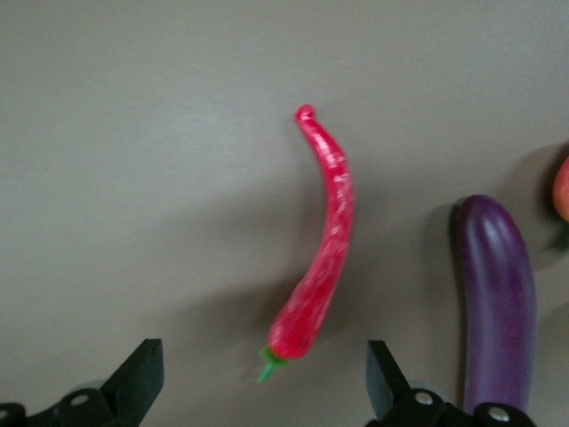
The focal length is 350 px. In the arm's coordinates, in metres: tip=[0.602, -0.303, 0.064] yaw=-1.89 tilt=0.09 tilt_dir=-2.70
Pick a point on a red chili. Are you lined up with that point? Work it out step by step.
Red chili: pixel (297, 325)
Going straight down, the gripper lands at: (265, 293)
Error right in the image ≈ 0.019 m
Error up in the image ≈ -0.010 m
Image right, in the arm's axes = (cos(yaw), sin(yaw)) = (cos(-1.89), sin(-1.89)) = (-0.314, -0.949)
Image up, in the arm's axes = (-sin(yaw), cos(yaw)) = (0.949, -0.314)
Move = error right × image right + error up × image up = 0.019 × (-0.314, -0.949) + (-0.010) × (0.949, -0.314) = (-0.015, -0.015) m
Goal = tip + move = (0.602, -0.303) + (-0.015, -0.015) = (0.587, -0.318) m
Length of the move = √((-0.015)² + (-0.015)²) = 0.021 m
Lined up (within 0.02 m)? 0.021 ≥ 0.02, so no
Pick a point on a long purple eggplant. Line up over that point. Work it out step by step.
Long purple eggplant: pixel (494, 260)
Going straight down, the gripper lands at: (265, 293)
Error right in the image ≈ 0.142 m
Error up in the image ≈ 0.026 m
Image right, in the arm's axes = (cos(yaw), sin(yaw)) = (cos(-1.89), sin(-1.89)) = (-0.314, -0.949)
Image up, in the arm's axes = (-sin(yaw), cos(yaw)) = (0.949, -0.314)
Move = error right × image right + error up × image up = 0.142 × (-0.314, -0.949) + 0.026 × (0.949, -0.314) = (-0.020, -0.143) m
Goal = tip + move = (0.602, -0.303) + (-0.020, -0.143) = (0.582, -0.446) m
Length of the move = √((-0.020)² + (-0.143)²) = 0.144 m
Lined up before the move (within 0.02 m)? 0.144 ≥ 0.02, so no
